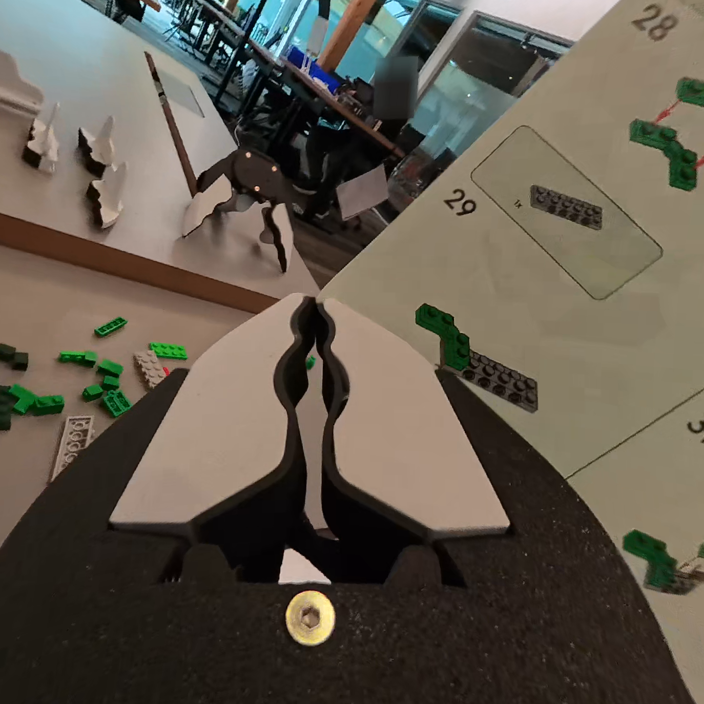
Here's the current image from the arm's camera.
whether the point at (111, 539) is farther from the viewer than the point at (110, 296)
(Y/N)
N

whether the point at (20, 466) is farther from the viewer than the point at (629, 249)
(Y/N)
Y

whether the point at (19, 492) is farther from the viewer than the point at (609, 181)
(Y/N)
Y

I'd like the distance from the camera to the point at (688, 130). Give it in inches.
about 4.9 in

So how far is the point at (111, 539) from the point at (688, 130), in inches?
about 6.8 in

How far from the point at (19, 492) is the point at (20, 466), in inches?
about 0.6 in

